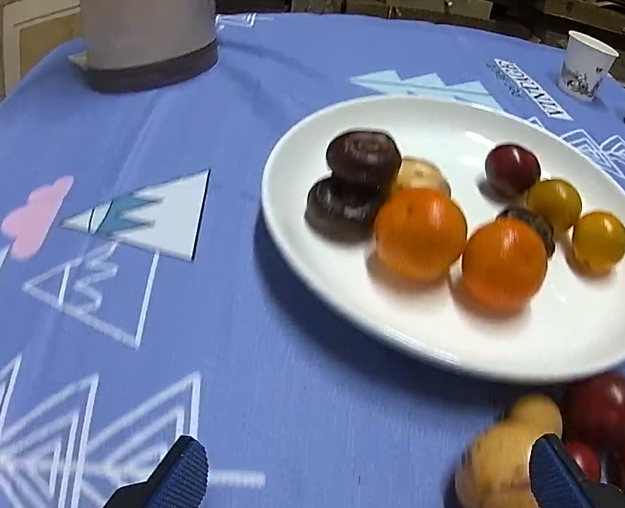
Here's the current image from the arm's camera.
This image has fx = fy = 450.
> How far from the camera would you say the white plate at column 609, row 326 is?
21.4cm
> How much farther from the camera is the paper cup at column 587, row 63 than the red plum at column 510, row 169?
18.7cm
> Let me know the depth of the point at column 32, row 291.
23.7cm
